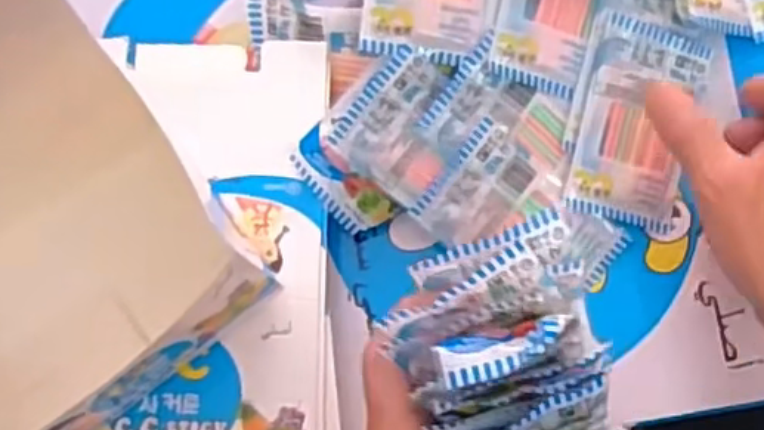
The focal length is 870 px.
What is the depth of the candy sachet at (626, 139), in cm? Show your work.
Edge pixels: (661, 24), (609, 218)
Physical span ≈ 10.8 cm
Span in the image = √((661 − 609)² + (218 − 24)²) = 201 px
Distance from the camera = focal length × physical span / span in the image = 870 × 10.8 / 201 = 46.7 cm
